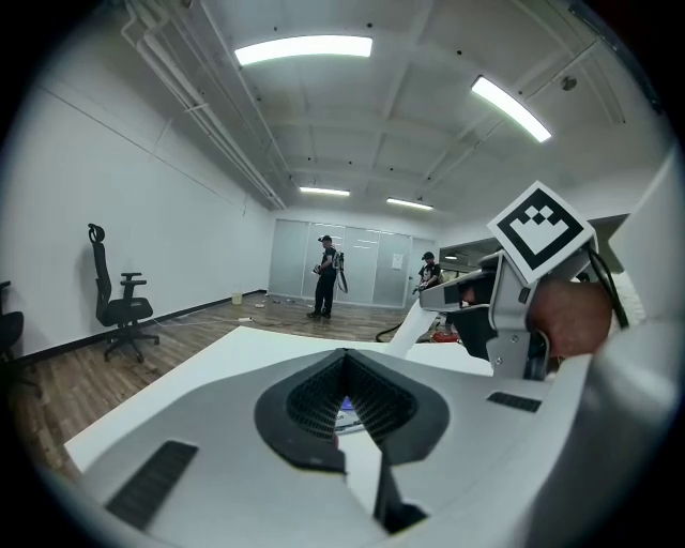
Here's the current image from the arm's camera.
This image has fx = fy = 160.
**Report the depth value at the surface at (481, 212).**
10.0 ft.

**For this image, determine the depth of the surface at (299, 180).**
14.0 ft.

**i need the depth for the surface at (346, 334)**
7.9 ft.

**Estimate the real-world distance between the surface at (346, 334) and the surface at (311, 254).**
9.3 ft.

**How much distance separates the camera from the surface at (469, 222)?**
11.4 ft.

**Is the surface at (216, 228) further away from the camera than the surface at (311, 254)?**
No.

**How far apart are the surface at (469, 222) and the surface at (302, 259) in real space, point to point?**
15.4 ft.

**Please determine how far apart the surface at (216, 228) and the surface at (481, 212) are.**
18.7 ft.

